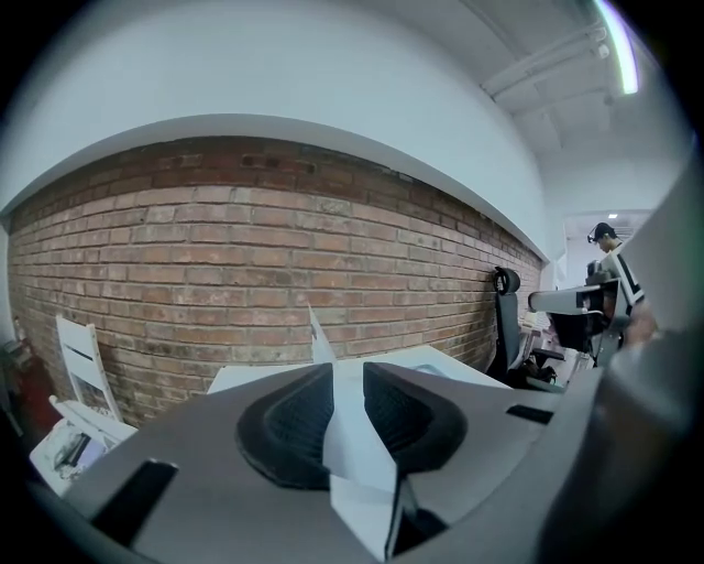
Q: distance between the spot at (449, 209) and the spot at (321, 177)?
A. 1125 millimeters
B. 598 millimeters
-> B
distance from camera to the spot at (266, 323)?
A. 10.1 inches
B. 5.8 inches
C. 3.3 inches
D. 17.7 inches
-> D
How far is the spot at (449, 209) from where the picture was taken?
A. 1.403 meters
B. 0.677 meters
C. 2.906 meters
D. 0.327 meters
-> B
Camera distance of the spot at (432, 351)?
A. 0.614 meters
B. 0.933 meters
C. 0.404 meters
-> A
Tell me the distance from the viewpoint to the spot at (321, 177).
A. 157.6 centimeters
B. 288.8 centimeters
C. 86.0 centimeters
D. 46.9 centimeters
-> D
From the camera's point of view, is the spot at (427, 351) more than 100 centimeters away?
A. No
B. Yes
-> A
